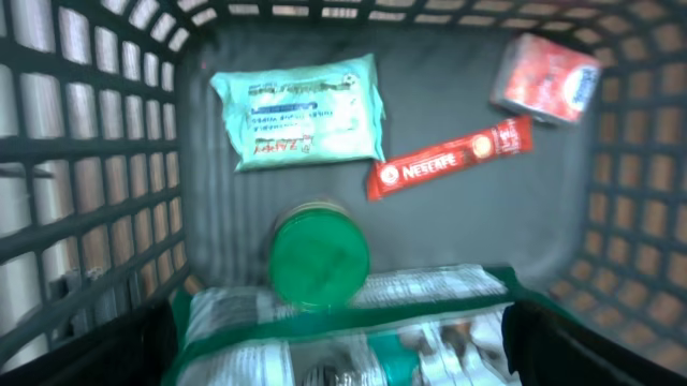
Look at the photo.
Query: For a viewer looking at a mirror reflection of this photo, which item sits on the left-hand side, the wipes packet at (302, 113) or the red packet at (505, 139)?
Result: The red packet
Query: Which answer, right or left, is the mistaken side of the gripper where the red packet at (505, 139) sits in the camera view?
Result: Left
